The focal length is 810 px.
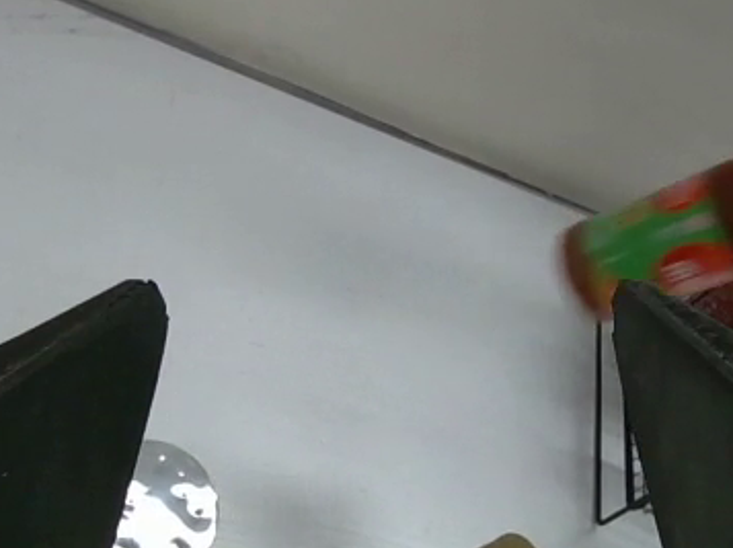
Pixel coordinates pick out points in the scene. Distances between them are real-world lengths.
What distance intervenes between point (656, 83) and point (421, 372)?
37.3 cm

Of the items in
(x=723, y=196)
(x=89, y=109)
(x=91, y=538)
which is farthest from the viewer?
(x=89, y=109)

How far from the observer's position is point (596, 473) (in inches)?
24.99

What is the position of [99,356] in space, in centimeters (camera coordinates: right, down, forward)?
(-3.9, 1.2, 12.2)

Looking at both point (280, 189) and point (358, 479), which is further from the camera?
point (280, 189)

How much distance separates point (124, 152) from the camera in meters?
0.604

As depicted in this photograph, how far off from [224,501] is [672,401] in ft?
1.356

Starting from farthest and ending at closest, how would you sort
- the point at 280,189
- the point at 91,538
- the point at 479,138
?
the point at 479,138 > the point at 280,189 > the point at 91,538

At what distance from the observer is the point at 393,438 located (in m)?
0.568

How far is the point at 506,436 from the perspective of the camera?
0.615m

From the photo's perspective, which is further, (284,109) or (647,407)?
(284,109)

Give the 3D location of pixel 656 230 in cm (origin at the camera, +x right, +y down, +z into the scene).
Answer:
(13.2, -2.0, 35.8)

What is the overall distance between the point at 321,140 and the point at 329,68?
77 mm

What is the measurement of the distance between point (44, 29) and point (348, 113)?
271mm

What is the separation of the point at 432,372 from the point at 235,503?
7.42 inches

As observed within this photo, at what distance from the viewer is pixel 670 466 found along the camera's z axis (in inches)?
4.57

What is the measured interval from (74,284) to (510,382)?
0.336m

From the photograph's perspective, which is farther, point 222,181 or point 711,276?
point 222,181

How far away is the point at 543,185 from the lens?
85.1cm

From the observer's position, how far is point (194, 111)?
0.662 m

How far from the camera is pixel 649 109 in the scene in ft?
2.523

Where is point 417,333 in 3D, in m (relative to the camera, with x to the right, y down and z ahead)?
(0.041, 0.046, 0.633)

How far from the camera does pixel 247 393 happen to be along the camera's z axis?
537mm
